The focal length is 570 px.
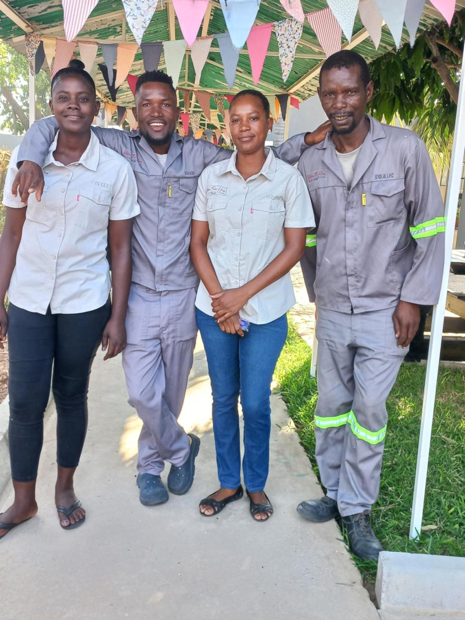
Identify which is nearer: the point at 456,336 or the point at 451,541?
the point at 451,541

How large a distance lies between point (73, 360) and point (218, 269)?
2.60 ft

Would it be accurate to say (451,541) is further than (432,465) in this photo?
No

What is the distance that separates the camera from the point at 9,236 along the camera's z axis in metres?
2.52

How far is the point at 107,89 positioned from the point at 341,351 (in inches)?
235

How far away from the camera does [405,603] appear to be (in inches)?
88.1

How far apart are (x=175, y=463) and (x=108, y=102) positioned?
21.2 ft

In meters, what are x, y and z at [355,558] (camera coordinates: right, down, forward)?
(0.56, 1.13, 2.57)

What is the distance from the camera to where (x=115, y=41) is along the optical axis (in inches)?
189

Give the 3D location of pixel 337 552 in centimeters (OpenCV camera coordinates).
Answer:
(48, 112, 261)

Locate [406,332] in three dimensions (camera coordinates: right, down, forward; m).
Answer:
(0.79, 0.10, 2.57)

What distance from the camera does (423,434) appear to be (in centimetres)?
262

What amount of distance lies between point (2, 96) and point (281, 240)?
1758 inches

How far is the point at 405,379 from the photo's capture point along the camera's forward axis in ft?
16.6

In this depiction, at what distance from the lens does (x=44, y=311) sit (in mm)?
2465

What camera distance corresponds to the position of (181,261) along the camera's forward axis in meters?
2.83

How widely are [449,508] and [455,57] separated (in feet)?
11.3

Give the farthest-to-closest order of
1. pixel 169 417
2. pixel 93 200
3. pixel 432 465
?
pixel 432 465 → pixel 169 417 → pixel 93 200

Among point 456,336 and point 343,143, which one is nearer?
point 343,143

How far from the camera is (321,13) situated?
10.0 ft

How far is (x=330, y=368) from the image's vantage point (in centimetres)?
281

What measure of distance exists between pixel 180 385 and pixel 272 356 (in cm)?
63

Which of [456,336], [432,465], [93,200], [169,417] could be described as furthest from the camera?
[456,336]
